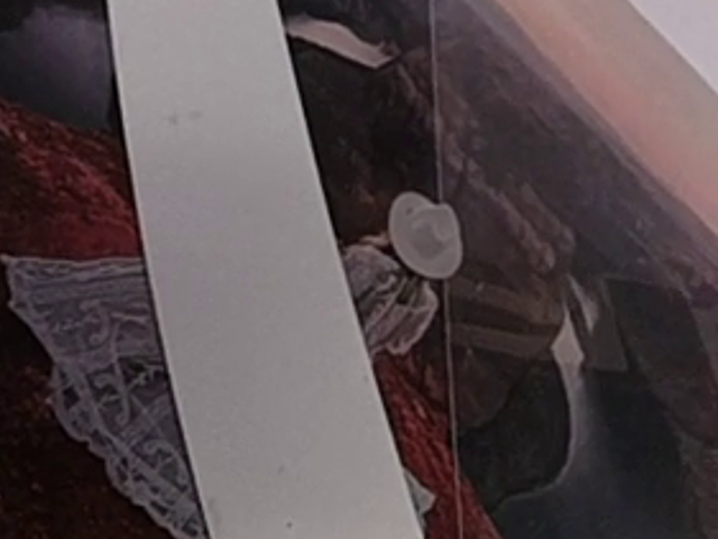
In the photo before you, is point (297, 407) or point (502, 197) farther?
point (502, 197)

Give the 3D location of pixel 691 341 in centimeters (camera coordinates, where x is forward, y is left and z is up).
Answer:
(25.3, -10.1, -2.3)

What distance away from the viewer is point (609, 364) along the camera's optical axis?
0.242 metres

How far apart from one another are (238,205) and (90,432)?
0.226 feet

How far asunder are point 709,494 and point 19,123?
0.217 m

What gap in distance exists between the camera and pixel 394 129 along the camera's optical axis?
0.245 metres

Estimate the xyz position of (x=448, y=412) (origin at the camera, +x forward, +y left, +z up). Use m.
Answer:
(0.222, -0.023, -0.037)

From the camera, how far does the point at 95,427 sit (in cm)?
19.4

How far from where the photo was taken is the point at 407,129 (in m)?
0.247

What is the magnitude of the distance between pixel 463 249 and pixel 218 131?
7.4 centimetres

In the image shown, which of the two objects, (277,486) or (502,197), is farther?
(502,197)

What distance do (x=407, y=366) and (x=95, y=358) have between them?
0.255ft

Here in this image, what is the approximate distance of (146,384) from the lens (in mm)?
201

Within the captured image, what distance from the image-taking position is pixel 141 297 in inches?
8.15

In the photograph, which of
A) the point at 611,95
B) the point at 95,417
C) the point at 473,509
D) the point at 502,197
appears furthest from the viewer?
the point at 611,95

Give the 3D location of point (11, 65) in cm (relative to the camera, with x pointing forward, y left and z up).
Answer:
(21.4, 9.3, 5.2)

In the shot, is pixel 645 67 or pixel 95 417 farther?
pixel 645 67

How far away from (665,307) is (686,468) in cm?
5.0

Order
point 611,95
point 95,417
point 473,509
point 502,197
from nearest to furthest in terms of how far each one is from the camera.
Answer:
1. point 95,417
2. point 473,509
3. point 502,197
4. point 611,95

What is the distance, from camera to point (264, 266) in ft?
0.720

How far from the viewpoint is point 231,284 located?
0.215m

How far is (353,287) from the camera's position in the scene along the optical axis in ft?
0.739

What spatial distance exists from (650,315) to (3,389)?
0.180 meters
